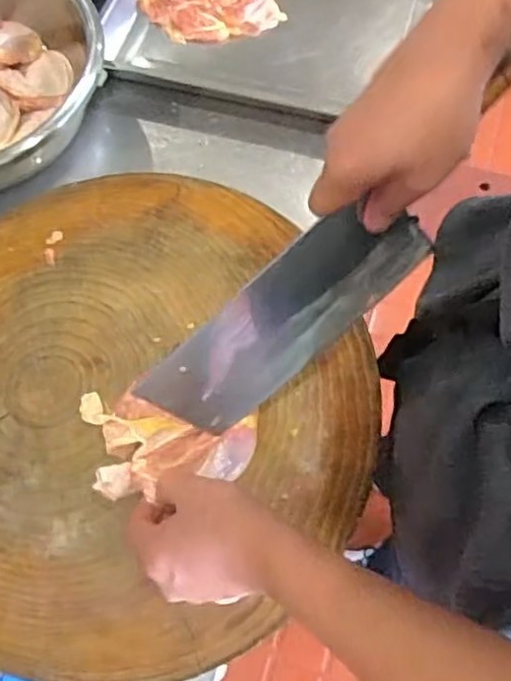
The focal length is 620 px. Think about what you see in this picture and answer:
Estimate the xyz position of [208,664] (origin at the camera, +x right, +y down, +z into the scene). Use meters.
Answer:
(-0.038, 0.239, 0.502)

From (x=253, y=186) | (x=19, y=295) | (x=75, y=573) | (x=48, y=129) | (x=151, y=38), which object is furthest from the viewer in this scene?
(x=151, y=38)

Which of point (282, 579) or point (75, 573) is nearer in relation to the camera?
point (282, 579)

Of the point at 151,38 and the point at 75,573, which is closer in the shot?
the point at 75,573

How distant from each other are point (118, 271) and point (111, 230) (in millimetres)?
49

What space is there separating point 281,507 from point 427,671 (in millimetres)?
203

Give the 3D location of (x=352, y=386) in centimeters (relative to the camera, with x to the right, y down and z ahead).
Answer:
(8.4, 3.8, 57.2)

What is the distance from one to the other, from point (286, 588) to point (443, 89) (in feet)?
1.02

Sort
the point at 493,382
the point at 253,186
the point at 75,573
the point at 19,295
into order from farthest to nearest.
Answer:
the point at 253,186
the point at 19,295
the point at 75,573
the point at 493,382

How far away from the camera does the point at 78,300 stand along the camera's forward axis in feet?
1.98

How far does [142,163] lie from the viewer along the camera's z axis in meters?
0.81

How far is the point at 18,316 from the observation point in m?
0.59

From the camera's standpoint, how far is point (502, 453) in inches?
14.96

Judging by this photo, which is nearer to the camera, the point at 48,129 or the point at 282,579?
the point at 282,579

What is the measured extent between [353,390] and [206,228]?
0.709 ft

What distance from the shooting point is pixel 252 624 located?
0.51 m

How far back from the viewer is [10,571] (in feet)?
1.70

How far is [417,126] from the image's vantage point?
345 millimetres

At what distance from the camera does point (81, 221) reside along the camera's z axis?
0.64 m

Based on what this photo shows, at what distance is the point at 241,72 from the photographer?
32.95 inches

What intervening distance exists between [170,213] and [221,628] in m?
0.38

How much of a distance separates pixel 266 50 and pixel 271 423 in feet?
1.84

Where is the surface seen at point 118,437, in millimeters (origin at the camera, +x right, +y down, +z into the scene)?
(-119, 81, 538)
